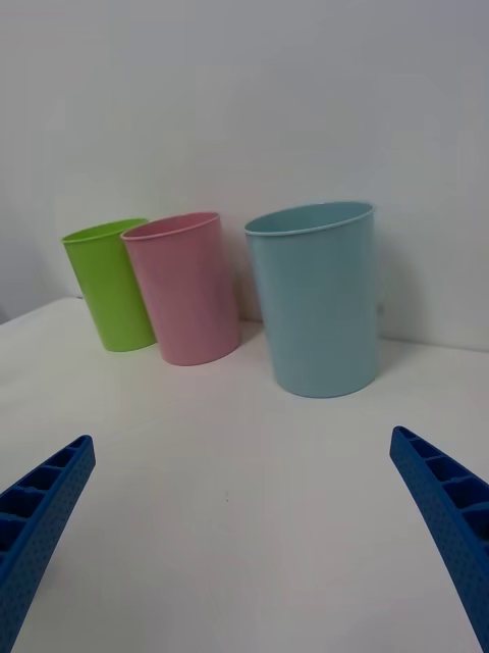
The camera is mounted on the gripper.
Say how much deeper the surface at [111, 216] sits than the surface at [415, 614]. Answer in a sentence.
The surface at [111, 216] is more remote from the camera than the surface at [415, 614] by 24.4 inches.
Tell me the distance from the viewpoint to the surface at [320, 325]. Answer in a sentence.
The z-distance from the camera to the surface at [320, 325] is 18.9 inches.
For the surface at [352, 618] and the surface at [130, 44], which is farther from the camera? Answer in a sentence.
Seen from the camera, of the surface at [352, 618] and the surface at [130, 44] the further one is the surface at [130, 44].
